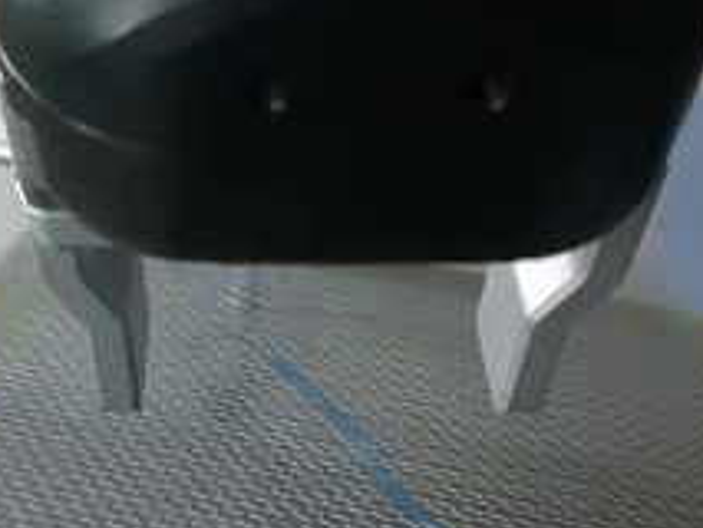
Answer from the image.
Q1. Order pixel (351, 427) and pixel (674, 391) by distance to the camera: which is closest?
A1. pixel (351, 427)

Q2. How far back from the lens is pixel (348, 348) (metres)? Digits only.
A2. 0.951

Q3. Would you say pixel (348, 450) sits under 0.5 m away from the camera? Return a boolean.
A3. False

